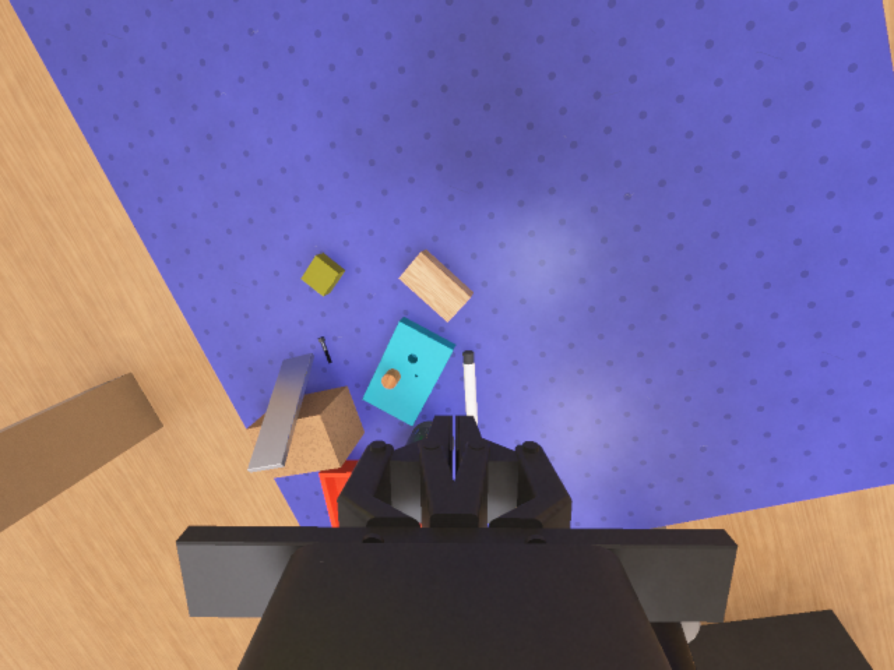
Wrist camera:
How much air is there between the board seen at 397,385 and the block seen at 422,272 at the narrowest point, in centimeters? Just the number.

3

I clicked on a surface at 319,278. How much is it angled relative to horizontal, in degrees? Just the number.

0

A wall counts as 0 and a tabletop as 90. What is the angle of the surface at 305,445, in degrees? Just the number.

90

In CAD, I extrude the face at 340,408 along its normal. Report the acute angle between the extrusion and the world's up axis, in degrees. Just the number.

90

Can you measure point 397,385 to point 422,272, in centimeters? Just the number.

13

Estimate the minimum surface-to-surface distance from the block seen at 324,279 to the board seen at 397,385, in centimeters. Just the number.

8

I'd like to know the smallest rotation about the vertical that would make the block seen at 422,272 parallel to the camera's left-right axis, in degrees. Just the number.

41

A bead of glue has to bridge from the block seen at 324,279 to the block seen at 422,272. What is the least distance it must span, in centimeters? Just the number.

7

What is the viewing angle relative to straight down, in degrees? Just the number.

21

